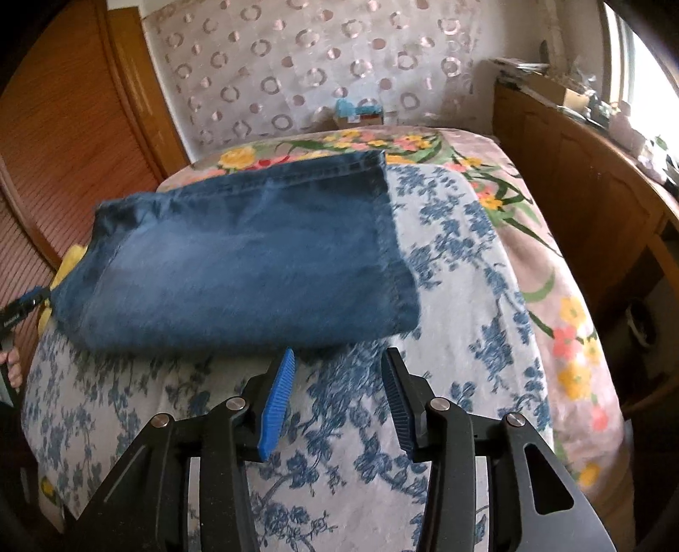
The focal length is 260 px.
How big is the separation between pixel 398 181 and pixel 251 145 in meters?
1.222

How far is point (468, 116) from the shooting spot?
4.734ft

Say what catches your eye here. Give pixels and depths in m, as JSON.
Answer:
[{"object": "white blue-flowered bedcover", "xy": [458, 254], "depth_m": 0.196}]

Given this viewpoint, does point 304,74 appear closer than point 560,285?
No

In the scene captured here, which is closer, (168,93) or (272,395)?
(272,395)

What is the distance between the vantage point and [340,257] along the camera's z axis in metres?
0.198

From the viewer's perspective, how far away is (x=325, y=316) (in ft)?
0.535

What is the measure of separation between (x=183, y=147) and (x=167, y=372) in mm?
2442

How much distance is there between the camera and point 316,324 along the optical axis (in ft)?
0.529

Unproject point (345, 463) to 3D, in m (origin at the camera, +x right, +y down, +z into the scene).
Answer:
(0.005, 0.100, 0.135)

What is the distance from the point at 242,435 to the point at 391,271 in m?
0.142

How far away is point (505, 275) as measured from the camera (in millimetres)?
180

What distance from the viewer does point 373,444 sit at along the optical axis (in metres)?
0.138

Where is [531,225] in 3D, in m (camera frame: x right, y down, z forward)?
(0.508, -0.173, 0.546)

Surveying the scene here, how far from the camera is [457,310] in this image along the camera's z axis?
0.554ft

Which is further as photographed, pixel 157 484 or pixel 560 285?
pixel 560 285

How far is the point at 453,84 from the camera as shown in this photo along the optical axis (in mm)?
1283

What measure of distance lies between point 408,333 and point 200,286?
0.520 ft
